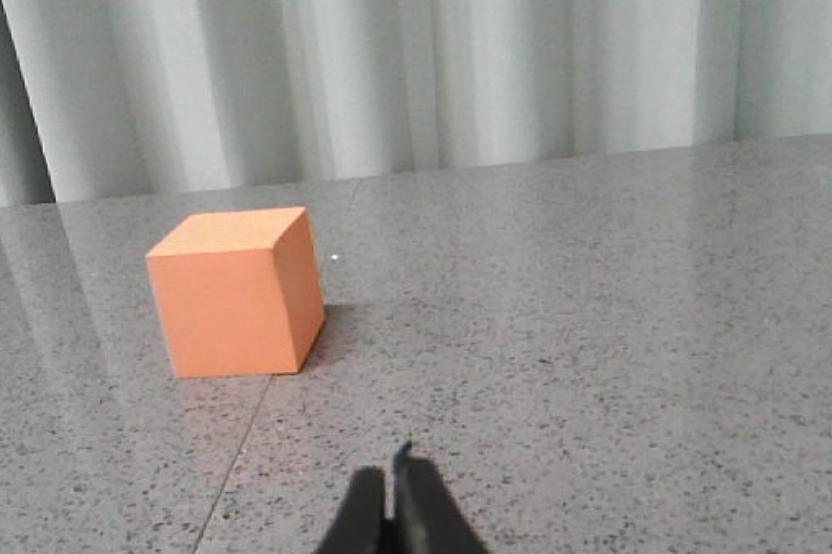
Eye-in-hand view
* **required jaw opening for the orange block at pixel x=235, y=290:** 0.09 m
